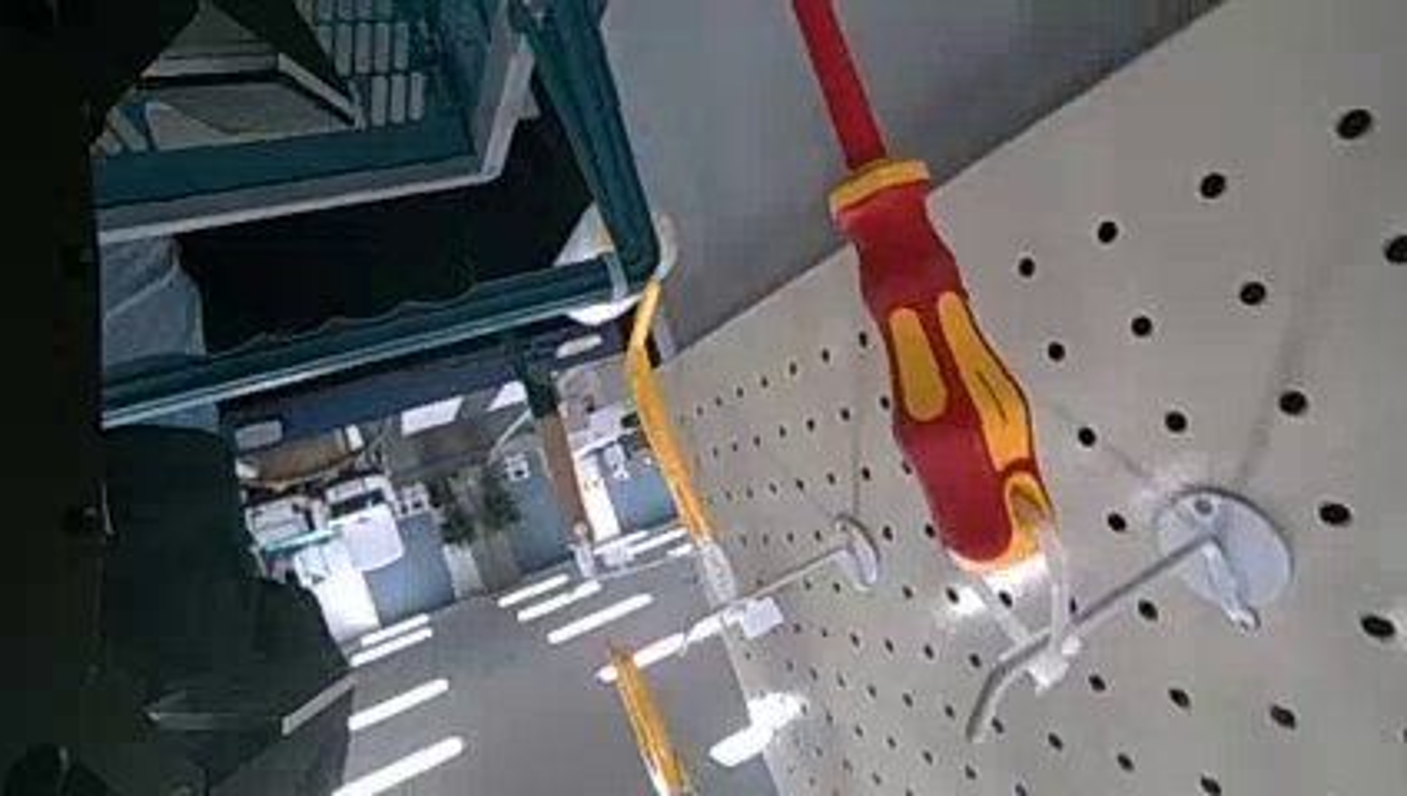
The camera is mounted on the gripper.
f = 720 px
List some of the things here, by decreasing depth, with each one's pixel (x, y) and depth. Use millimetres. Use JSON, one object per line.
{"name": "metal pegboard hook", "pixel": [1216, 542], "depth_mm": 198}
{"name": "white perforated pegboard", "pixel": [1192, 270], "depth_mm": 188}
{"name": "red and yellow screwdriver", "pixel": [963, 426], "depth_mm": 159}

